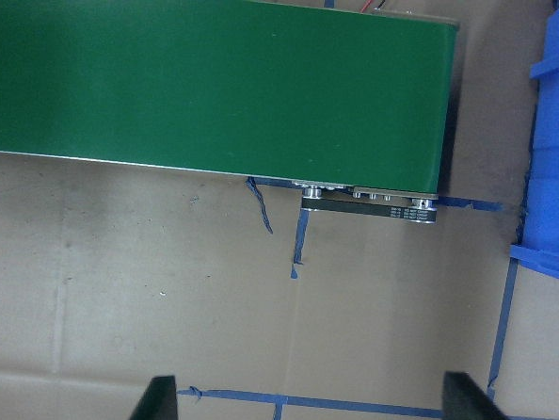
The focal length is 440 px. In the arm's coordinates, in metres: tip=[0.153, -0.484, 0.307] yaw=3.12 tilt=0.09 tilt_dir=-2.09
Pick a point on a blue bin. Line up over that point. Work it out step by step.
Blue bin: at (546, 251)
Where the gripper would land: (275, 269)
Offset right in the image: about 0.260 m
Offset up in the image: about 0.019 m
Image right, in the arm's axes = (cos(yaw), sin(yaw)) = (cos(3.12), sin(3.12)) = (-1.000, 0.022)
Image up, in the arm's axes = (-sin(yaw), cos(yaw)) = (-0.022, -1.000)
Move = offset right * image right + offset up * image up = 0.260 * (-1.000, 0.022) + 0.019 * (-0.022, -1.000) = (-0.260, -0.013) m
New position = tip + move = (0.153, -0.484) + (-0.260, -0.013) = (-0.107, -0.497) m
Distance to move = sqrt((-0.260)^2 + (-0.013)^2) = 0.260 m
Lined up before the move (within 0.02 m)? 0.260 >= 0.02, so no
